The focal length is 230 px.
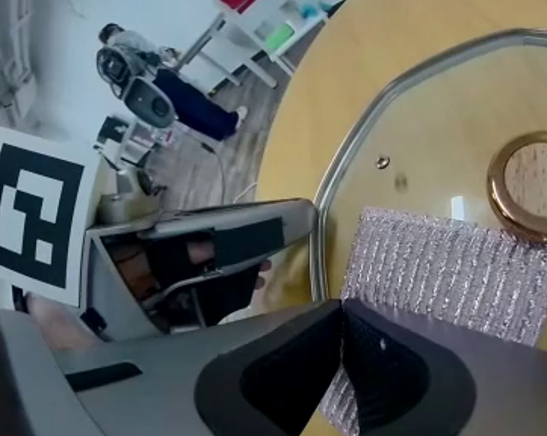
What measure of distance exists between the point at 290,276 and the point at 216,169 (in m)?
2.058

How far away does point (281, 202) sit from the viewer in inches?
5.93

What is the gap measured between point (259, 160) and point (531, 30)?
1.647 m

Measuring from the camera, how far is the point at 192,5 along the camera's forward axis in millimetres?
1754

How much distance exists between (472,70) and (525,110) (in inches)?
2.17

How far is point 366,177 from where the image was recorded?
0.158 m

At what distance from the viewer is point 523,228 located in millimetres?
39

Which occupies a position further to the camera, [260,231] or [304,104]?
[304,104]

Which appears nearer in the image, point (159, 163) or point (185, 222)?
point (185, 222)

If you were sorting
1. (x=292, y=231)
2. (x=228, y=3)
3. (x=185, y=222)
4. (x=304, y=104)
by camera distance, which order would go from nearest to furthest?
(x=185, y=222) → (x=292, y=231) → (x=304, y=104) → (x=228, y=3)

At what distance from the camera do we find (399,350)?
65 mm

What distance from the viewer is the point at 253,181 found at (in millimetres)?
1637

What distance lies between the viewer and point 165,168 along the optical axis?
347.6 cm

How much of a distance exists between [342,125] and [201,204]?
6.873ft

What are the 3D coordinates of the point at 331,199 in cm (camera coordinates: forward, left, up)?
(17.7, -4.6, 1.4)

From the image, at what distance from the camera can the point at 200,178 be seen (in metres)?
2.351

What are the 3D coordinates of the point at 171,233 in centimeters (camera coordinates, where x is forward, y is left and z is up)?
(11.7, 5.1, -0.8)
